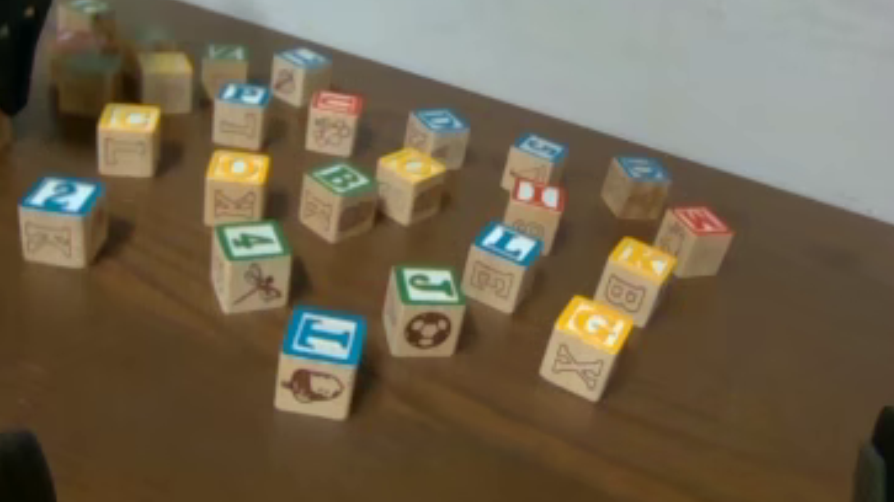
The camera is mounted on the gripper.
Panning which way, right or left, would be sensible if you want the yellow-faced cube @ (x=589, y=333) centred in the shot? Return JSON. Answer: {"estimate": "right"}
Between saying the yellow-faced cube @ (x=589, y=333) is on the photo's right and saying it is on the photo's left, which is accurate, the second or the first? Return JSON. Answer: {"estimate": "the first"}
